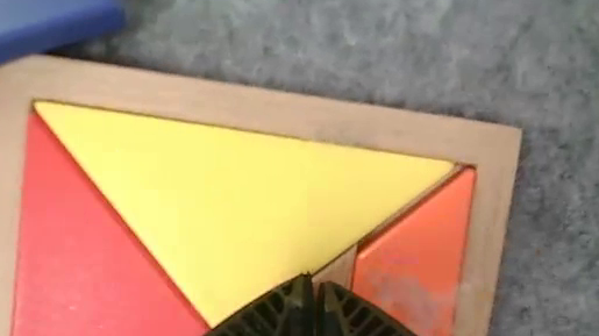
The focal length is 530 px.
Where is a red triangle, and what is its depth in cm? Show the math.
Position in the image: (78, 314)
Edge pixels: (14, 299), (197, 314)
Apparent span = √((197 − 14)² + (314 − 299)²) = 184 px
Actual span ≈ 4.2 cm
Distance from the camera = focal length × actual span ÷ apparent span = 530 × 4.2 ÷ 184 = 12.1 cm
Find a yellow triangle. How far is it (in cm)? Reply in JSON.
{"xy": [252, 202], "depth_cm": 12.5}
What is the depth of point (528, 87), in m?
0.129
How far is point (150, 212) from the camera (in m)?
0.124
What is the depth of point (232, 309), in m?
0.128
